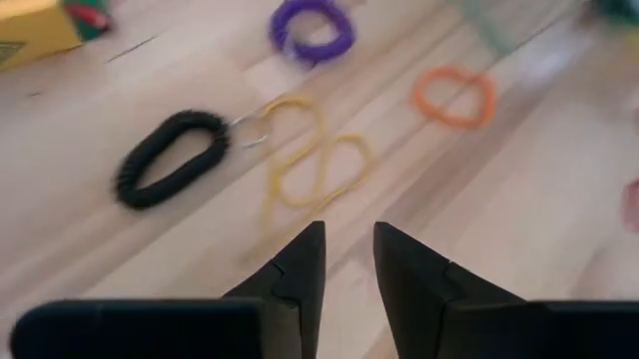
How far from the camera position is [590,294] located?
23.2cm

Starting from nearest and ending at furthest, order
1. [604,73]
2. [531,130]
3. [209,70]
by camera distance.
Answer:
[209,70], [531,130], [604,73]

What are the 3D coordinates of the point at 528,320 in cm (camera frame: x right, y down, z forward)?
(2.4, 1.6, 3.7)

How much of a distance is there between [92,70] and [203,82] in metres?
0.051

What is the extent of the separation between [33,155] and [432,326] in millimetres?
172

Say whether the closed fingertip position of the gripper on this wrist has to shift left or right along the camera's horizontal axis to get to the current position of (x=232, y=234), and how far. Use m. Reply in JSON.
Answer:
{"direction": "left", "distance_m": 0.055}

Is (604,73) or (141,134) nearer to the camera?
(141,134)

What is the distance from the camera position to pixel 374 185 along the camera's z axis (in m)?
0.194

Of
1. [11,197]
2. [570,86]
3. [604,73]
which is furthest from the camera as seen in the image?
[604,73]

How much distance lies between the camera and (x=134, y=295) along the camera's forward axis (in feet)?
0.461

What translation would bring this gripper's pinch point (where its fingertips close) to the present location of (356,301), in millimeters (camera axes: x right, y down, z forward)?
(8, 45, 63)

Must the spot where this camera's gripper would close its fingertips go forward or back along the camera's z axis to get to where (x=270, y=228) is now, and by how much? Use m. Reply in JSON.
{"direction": "forward", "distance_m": 0.058}

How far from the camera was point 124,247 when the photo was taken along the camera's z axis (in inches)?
5.65

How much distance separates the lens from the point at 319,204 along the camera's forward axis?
0.179 m

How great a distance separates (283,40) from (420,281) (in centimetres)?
17.1

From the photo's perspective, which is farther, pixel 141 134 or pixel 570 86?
pixel 570 86

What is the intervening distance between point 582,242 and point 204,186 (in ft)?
0.893

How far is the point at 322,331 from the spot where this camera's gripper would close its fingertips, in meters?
0.079

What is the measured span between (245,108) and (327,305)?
0.115 meters

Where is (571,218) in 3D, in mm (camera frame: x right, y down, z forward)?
(191, 28, 245)

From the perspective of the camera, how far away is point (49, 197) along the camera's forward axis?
139 mm

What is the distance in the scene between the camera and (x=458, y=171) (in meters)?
0.219

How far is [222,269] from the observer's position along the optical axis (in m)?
0.155

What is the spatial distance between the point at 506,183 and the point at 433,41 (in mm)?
118

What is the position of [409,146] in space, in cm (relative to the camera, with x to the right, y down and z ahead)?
(5.7, -2.4, 21.0)

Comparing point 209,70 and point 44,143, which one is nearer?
point 44,143

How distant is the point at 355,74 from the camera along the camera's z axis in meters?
0.209
